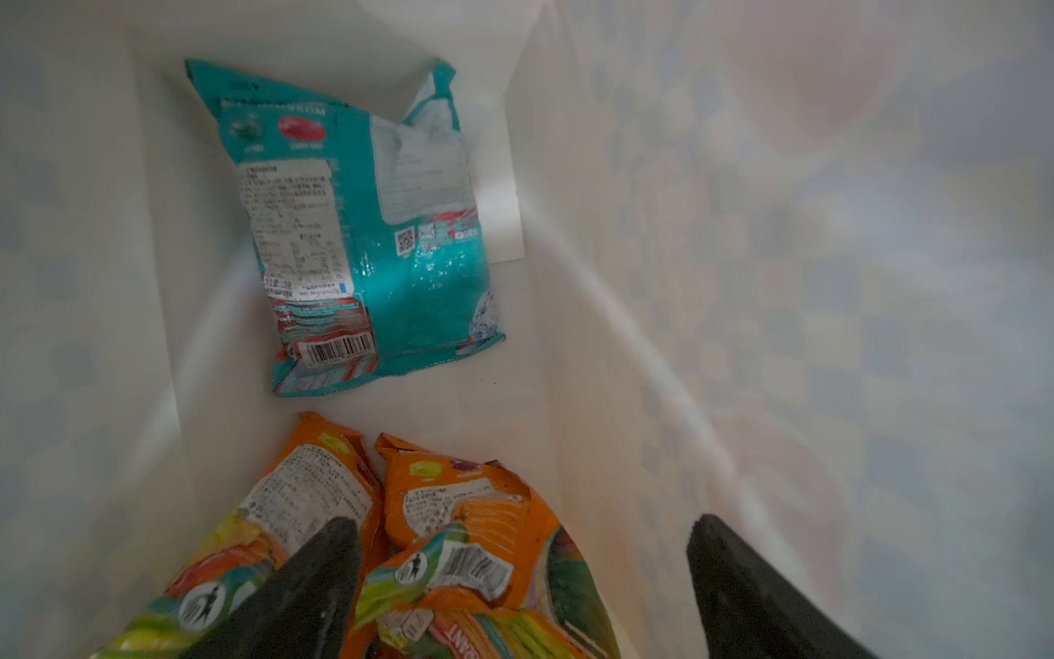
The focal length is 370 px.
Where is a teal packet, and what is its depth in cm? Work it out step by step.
Location: (353, 186)
Opposite edges: (251, 228), (468, 172)
Size in the image = √((468 − 251)² + (228 − 172)²) = 224 px
True size ≈ 10.8 cm
Distance = focal length × true size ÷ size in the image = 370 × 10.8 ÷ 224 = 17.8 cm
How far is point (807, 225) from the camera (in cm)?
8.3
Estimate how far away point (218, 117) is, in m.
0.156
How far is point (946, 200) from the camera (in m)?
0.063
